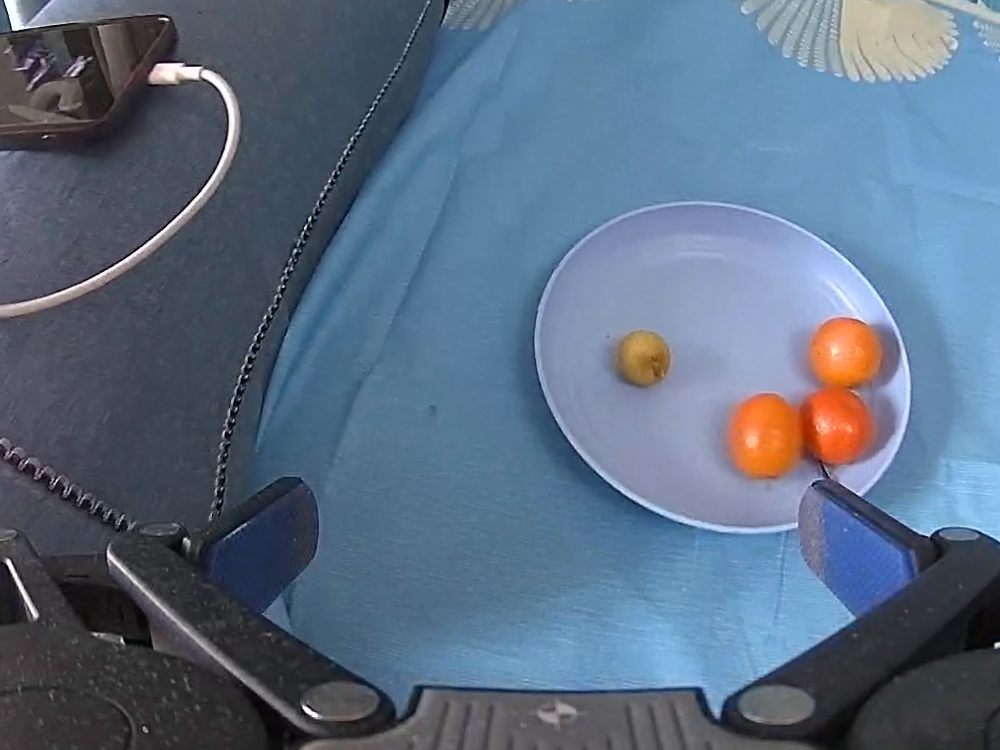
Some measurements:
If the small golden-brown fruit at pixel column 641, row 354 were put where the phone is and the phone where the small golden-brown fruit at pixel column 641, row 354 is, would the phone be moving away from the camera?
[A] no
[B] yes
[B]
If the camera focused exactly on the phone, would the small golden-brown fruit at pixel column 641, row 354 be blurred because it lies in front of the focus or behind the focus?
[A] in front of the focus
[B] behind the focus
[B]
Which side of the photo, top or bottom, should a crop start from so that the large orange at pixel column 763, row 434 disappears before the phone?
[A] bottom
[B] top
[A]
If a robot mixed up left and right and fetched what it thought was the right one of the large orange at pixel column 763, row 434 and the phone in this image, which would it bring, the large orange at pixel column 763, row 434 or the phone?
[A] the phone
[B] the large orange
[A]
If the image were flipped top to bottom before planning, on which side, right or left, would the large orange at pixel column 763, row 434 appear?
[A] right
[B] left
[A]
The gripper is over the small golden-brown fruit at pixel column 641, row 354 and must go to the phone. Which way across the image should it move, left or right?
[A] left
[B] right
[A]
